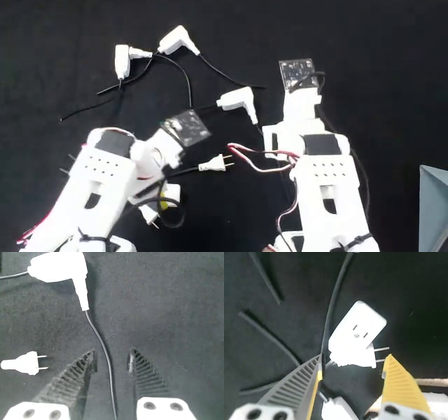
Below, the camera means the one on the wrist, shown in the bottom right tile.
From the lens, the point at (415, 343) is about 15.9 cm away.
The z-distance from the camera to the point at (345, 265) is 13.7 cm.
In camera coordinates, the white outlet block at (358, 332) has a depth of 14.5 cm.
Between the point at (345, 265) and the white outlet block at (358, 332), the distance is 5.9 cm.
Judging by eye, the point at (245, 266) is 14.2 cm from the camera.
Going straight from the point at (242, 316) to the point at (431, 388) covers 21.5 cm.
The point at (263, 282) sits 14.6 cm from the camera.
From where the picture was taken, the point at (242, 316) is about 15.8 cm away.
